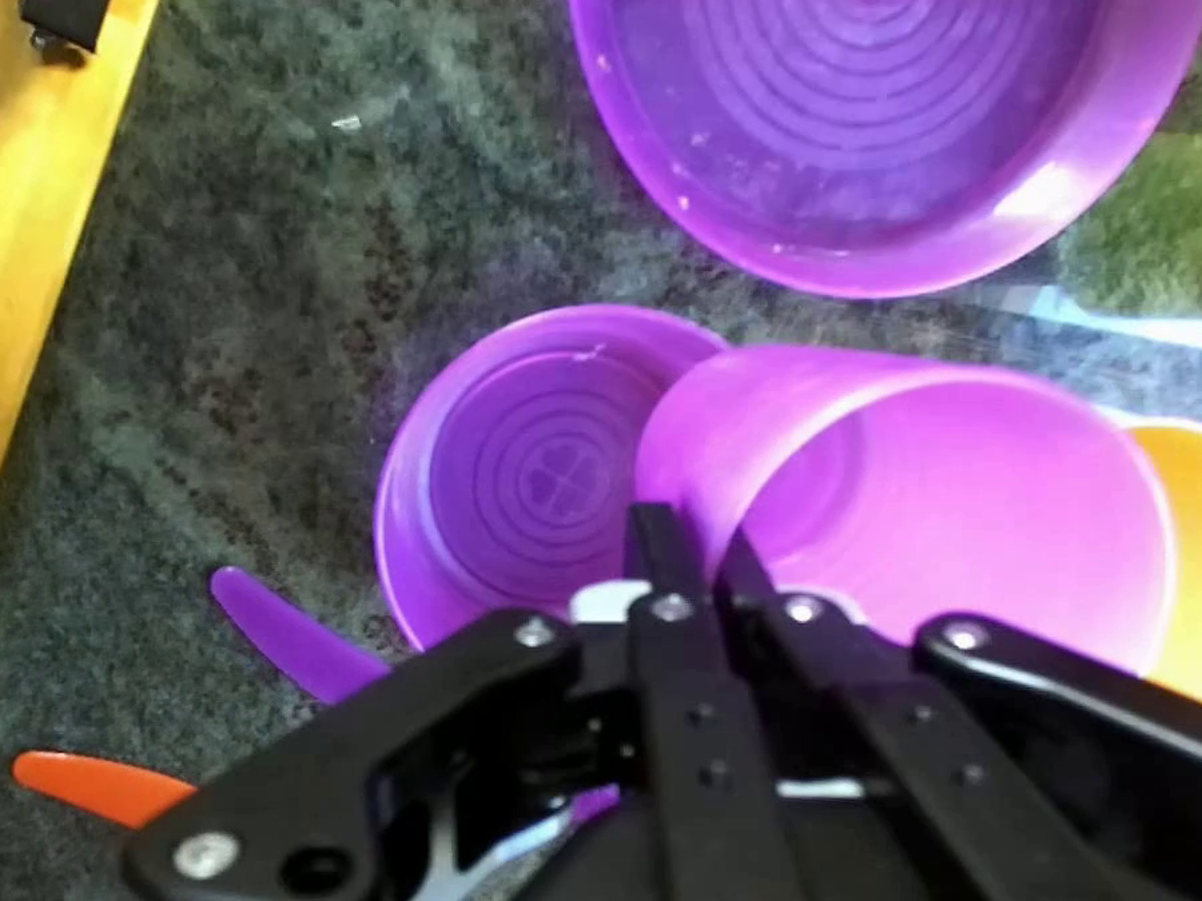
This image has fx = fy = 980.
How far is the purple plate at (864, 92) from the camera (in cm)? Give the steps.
Physical size ~ 15.8 cm
Edge pixels: (613, 142), (1145, 142)
Size in pixels = 1145 - 613 = 532 px
Distance = focal length * physical size / size in pixels = 980 * 15.8 / 532 = 29.1 cm
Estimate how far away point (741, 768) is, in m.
0.090
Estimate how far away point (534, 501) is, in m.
0.308
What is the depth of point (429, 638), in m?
0.271
